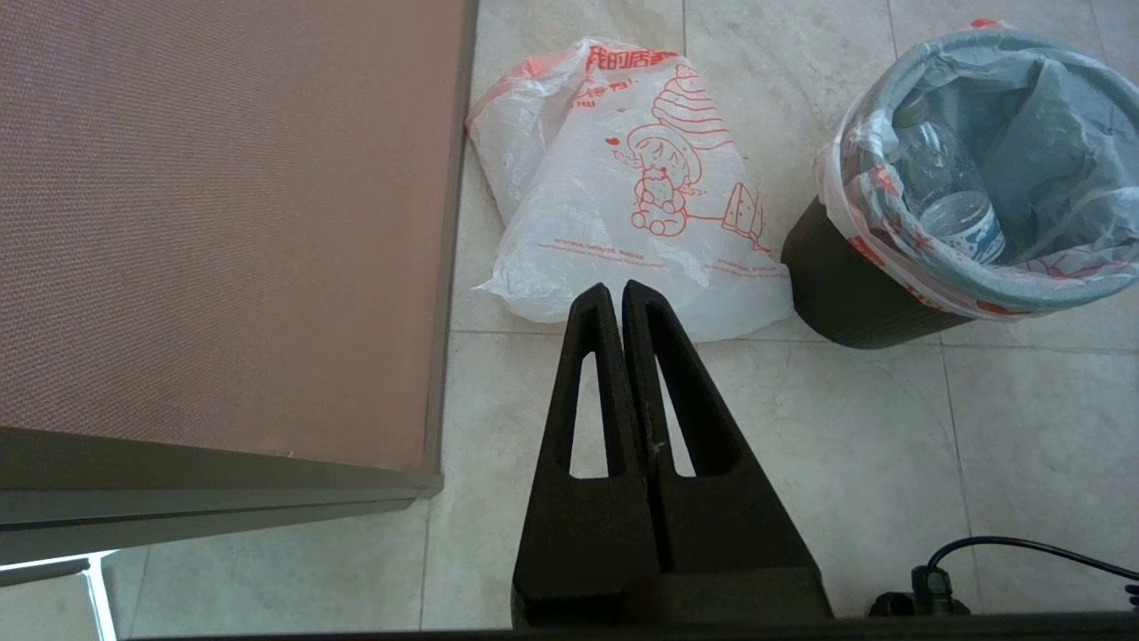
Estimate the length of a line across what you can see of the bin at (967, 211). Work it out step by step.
True size ≈ 24.2 cm
Opposite edges: (933, 42), (989, 318)
Size in pixels = √((989 - 933)² + (318 - 42)²) = 282 px
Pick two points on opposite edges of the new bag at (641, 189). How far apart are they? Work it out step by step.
True size ≈ 31.2 cm
Opposite edges: (493, 197), (755, 184)
Size in pixels = √((755 - 493)² + (197 - 184)²) = 262 px
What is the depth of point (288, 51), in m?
0.299
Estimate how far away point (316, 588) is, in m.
0.621
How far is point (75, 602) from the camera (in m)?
0.608
